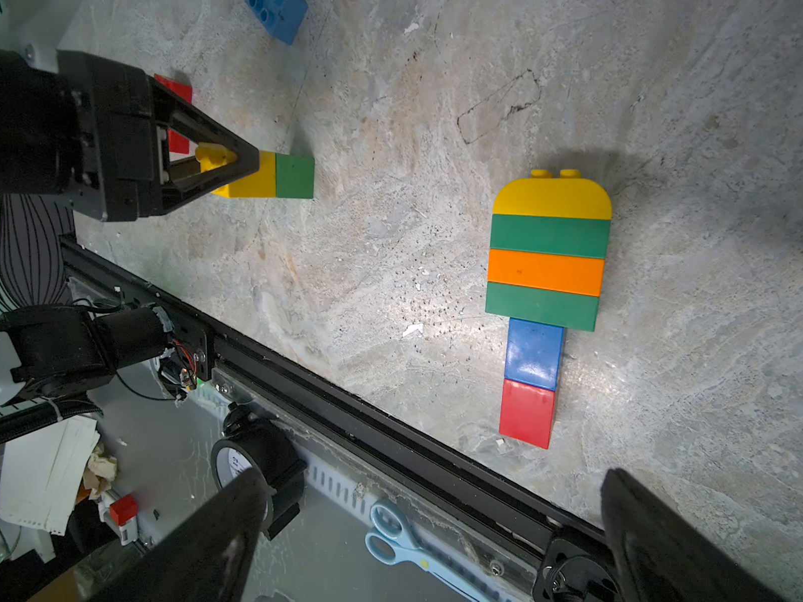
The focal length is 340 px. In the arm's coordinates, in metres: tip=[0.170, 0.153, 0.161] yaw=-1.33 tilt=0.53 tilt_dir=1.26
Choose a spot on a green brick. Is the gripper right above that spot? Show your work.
Green brick: at (552, 308)
Spot straight below the gripper: (525, 347)
Error right in the picture ≈ 0.014 m
Error up in the picture ≈ 0.025 m
Picture right, in the arm's axes = (cos(yaw), sin(yaw)) = (cos(-1.33), sin(-1.33)) = (0.238, -0.971)
Picture up, in the arm's axes = (-sin(yaw), cos(yaw)) = (0.971, 0.238)
Move = error right × picture right + error up × picture up = 0.014 × (0.238, -0.971) + 0.025 × (0.971, 0.238) = (0.028, -0.008) m
New position = tip + move = (0.170, 0.153) + (0.028, -0.008) = (0.198, 0.145) m
Length of the move = √(0.028² + (-0.008)²) = 0.029 m
Lined up (within 0.02 m)? 0.029 ≥ 0.02, so no
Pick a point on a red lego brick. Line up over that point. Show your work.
Red lego brick: at (528, 402)
Spot straight below the gripper: (525, 347)
Error right in the picture ≈ 0.004 m
Error up in the picture ≈ -0.033 m
Picture right, in the arm's axes = (cos(yaw), sin(yaw)) = (cos(-1.33), sin(-1.33)) = (0.238, -0.971)
Picture up, in the arm's axes = (-sin(yaw), cos(yaw)) = (0.971, 0.238)
Move = error right × picture right + error up × picture up = 0.004 × (0.238, -0.971) + (-0.033) × (0.971, 0.238) = (-0.031, -0.012) m
New position = tip + move = (0.170, 0.153) + (-0.031, -0.012) = (0.139, 0.141) m
Length of the move = √((-0.031)² + (-0.012)²) = 0.033 m
Already lined up (within 0.02 m)? 0.033 ≥ 0.02, so no
